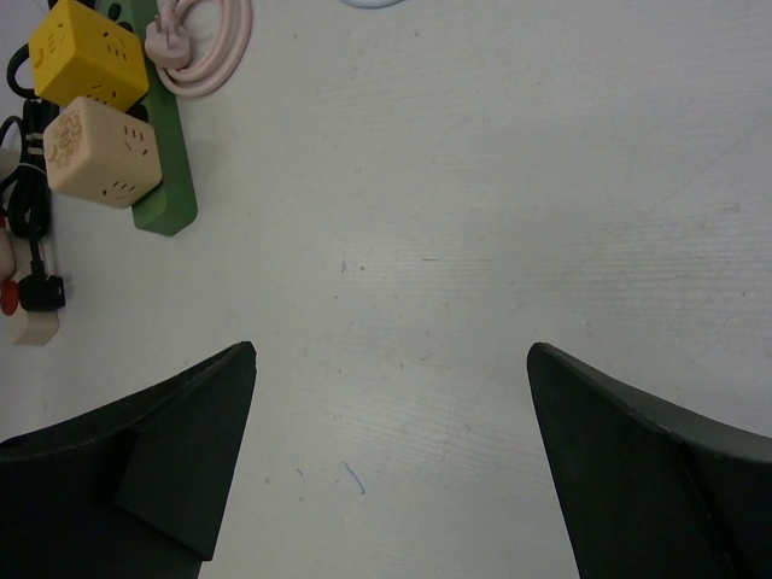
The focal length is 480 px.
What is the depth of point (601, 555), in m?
0.10
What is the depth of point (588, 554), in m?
0.10
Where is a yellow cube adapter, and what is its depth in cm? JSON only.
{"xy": [85, 54], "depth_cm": 34.6}
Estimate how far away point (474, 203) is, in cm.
27.1
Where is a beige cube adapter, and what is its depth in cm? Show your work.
Position in the image: (103, 162)
Edges: (90, 201), (114, 110)
Size in the image = √((114 - 90)² + (201 - 110)²) = 94 px
Physical size ≈ 7.0 cm
Depth = focal length × physical size / size in the image = 480 × 7.0 / 94 = 35.7 cm
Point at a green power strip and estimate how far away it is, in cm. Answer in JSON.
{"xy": [167, 210], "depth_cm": 37.2}
